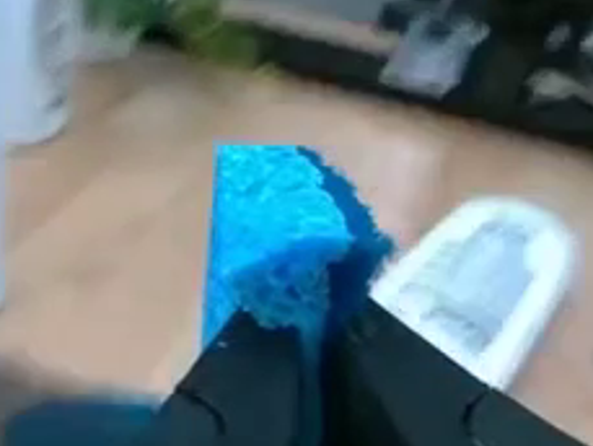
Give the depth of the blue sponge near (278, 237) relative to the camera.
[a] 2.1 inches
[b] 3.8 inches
b

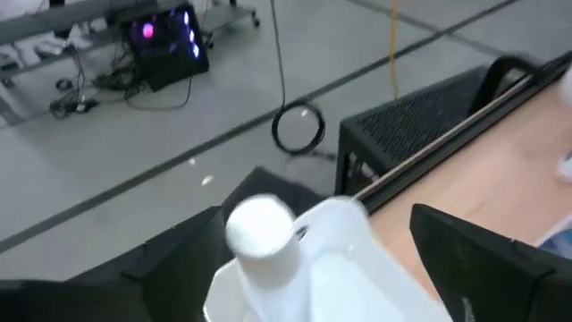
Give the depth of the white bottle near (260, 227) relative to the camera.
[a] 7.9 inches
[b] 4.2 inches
b

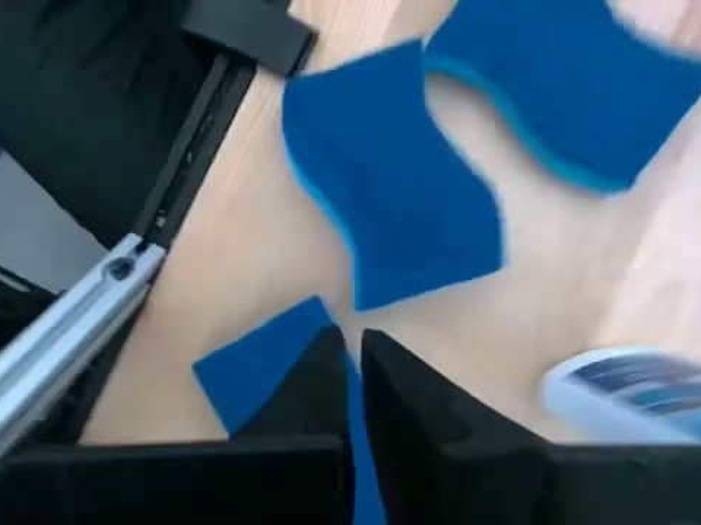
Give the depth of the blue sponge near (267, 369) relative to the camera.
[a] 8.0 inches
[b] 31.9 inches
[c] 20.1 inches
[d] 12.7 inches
a

